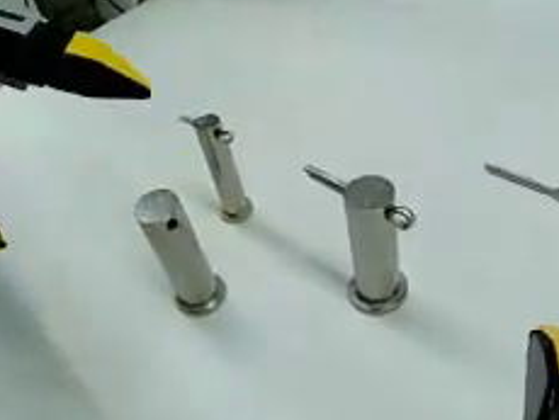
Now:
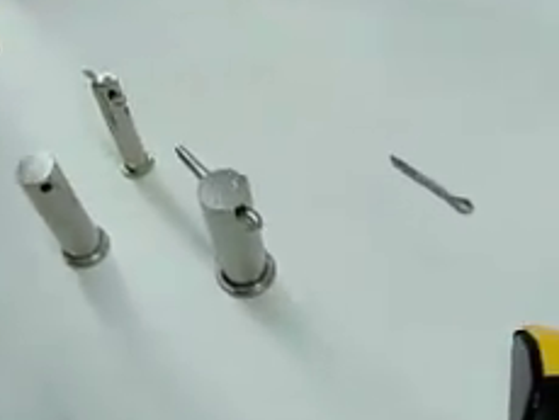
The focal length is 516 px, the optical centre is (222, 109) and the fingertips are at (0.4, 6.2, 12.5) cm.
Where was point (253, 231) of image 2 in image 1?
[400, 234]
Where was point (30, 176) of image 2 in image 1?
[153, 213]
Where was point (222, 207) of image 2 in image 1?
[370, 210]
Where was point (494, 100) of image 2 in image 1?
out of view
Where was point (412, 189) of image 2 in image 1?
[512, 189]
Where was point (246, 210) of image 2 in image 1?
[394, 210]
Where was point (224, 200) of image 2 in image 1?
[372, 202]
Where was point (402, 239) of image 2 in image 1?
[516, 235]
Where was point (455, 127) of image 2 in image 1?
[534, 131]
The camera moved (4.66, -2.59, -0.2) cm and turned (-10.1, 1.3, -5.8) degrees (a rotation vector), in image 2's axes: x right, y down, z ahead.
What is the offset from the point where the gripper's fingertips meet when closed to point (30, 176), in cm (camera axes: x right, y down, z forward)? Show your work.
In image 1: (153, 213)
Lens distortion: too large to triangulate
Depth ≈ 20.7 cm
Right of the camera ≈ -8.1 cm
Down from the camera ≈ 2.8 cm
From the fingertips = (right, down, depth) - fingertips = (-8.1, 2.8, 20.7) - (0.4, 6.2, 12.5) = (-8.5, -3.4, 8.2) cm
Would closing now pinch that exact spot? no
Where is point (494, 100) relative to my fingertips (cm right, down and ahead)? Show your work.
In image 1: out of view, so can't triangulate
Depth ≈ 28.1 cm
Right of the camera ≈ 16.4 cm
Down from the camera ≈ -0.5 cm
From the fingertips = (right, down, depth) - fingertips = (16.4, -0.5, 28.1) - (0.4, 6.2, 12.5) = (16.0, -6.7, 15.6) cm
Would closing now pinch that exact spot? no
